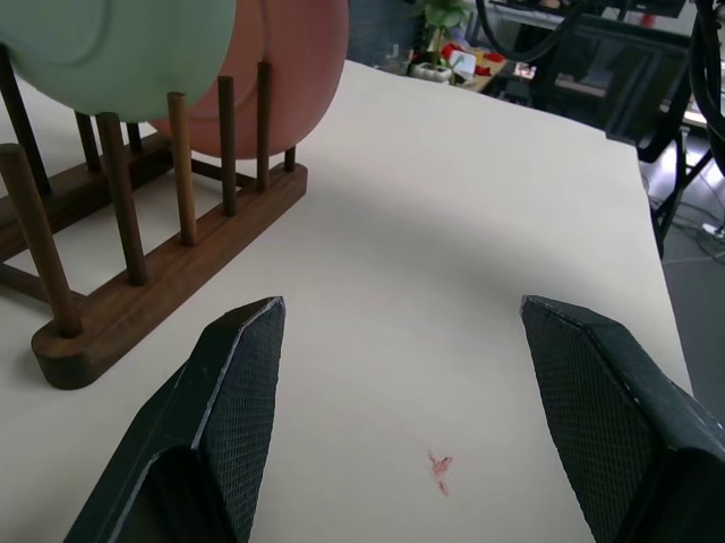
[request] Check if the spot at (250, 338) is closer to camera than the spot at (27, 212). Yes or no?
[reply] yes
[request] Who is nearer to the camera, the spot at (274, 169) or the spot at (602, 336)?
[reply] It looks like the spot at (602, 336) is nearer.
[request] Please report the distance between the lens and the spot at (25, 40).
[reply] Approximately 0.206 metres.
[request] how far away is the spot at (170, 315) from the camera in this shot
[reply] It's about 0.220 metres away.
